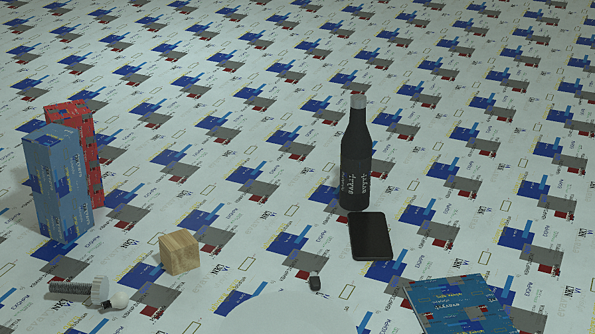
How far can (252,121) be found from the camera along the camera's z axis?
1840 mm

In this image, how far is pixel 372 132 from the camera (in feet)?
5.870

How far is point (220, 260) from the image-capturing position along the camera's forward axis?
4.449ft

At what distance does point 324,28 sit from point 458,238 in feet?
3.836

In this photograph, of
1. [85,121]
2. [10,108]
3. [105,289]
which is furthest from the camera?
[10,108]

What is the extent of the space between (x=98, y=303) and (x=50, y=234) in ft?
0.792

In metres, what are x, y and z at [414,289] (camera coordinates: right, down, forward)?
(0.193, 0.204, 1.265)

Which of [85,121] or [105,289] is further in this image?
[85,121]

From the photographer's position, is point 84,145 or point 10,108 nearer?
point 84,145

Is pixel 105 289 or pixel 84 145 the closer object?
pixel 105 289

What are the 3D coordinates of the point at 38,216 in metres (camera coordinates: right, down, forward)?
(-0.476, 0.091, 1.405)

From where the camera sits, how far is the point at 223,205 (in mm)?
1515

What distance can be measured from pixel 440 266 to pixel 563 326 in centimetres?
22.9

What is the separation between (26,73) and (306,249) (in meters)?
1.119

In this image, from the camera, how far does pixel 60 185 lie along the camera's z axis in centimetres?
134.8

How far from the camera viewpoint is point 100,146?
5.675 feet

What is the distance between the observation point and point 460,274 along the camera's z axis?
132.0cm

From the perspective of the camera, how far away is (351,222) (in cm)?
144.6

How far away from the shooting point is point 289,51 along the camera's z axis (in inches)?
88.30

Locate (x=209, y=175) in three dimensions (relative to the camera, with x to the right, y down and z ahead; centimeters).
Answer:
(-18.6, 1.8, 161.7)

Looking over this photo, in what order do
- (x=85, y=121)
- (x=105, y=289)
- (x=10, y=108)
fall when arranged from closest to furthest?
(x=105, y=289) → (x=85, y=121) → (x=10, y=108)

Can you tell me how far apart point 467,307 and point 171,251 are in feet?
1.626

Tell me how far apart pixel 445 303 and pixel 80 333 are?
1.902ft
